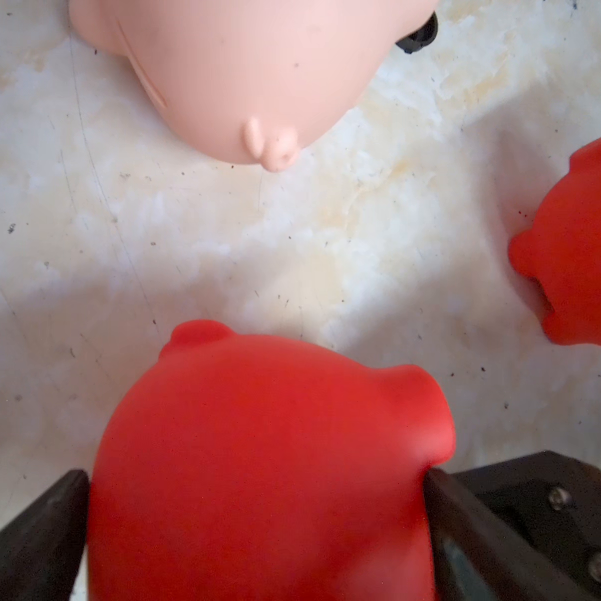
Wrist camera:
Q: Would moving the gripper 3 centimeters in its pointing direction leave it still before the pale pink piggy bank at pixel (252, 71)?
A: yep
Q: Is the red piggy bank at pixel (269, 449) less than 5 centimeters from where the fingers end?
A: yep
